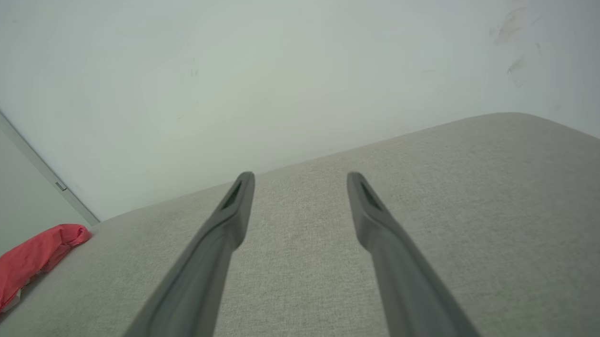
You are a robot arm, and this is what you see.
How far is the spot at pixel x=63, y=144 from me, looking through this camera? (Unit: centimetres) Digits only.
71.8

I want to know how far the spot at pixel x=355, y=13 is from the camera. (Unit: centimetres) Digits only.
51.1

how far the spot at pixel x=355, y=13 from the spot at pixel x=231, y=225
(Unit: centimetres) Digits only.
58.3

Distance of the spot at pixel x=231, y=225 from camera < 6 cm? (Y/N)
N

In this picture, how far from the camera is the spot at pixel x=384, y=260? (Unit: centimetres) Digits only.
7.1

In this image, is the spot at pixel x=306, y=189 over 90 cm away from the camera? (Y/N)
N

